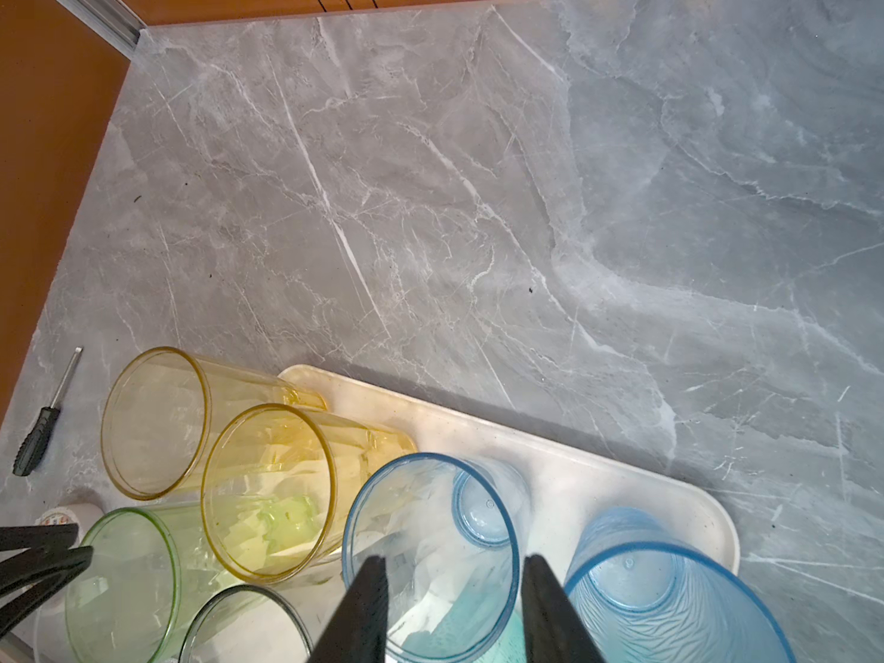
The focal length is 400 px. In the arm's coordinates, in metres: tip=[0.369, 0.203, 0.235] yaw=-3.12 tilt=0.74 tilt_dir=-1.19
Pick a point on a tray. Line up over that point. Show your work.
Tray: pixel (579, 484)
Where the gripper would land: (514, 517)
Gap right in the image ≈ 0.024 m
Gap up in the image ≈ 0.000 m
Image right, in the arm's axes = (cos(yaw), sin(yaw)) = (cos(-3.12), sin(-3.12)) = (-1.000, -0.022)
Image up, in the arm's axes = (-sin(yaw), cos(yaw)) = (0.022, -1.000)
Move = gap right * image right + gap up * image up = 0.024 * (-1.000, -0.022) + 0.000 * (0.022, -1.000) = (-0.024, -0.001) m
Target = tip + move = (0.369, 0.203) + (-0.024, -0.001) = (0.345, 0.202) m
Length of the move = sqrt((-0.024)^2 + (-0.001)^2) = 0.024 m
Lined up before moving (within 0.02 m)? 0.024 >= 0.02, so no
